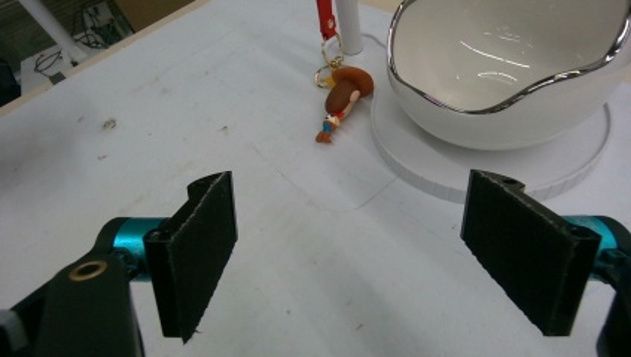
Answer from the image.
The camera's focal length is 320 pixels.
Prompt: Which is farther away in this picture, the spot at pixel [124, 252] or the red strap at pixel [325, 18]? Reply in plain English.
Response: When the spot at pixel [124, 252] and the red strap at pixel [325, 18] are compared by camera distance, the farther is the red strap at pixel [325, 18].

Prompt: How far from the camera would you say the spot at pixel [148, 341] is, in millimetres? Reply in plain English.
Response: The spot at pixel [148, 341] appears at a camera distance of 204 mm.

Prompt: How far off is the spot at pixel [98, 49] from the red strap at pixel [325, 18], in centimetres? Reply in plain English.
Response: The distance separating the red strap at pixel [325, 18] and the spot at pixel [98, 49] is roughly 201.0 cm.

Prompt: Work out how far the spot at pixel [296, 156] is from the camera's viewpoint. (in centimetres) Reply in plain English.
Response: The range from the camera to the spot at pixel [296, 156] is 27.7 cm.

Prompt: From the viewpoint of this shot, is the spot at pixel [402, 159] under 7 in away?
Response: no

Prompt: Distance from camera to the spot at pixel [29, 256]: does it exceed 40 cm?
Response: no

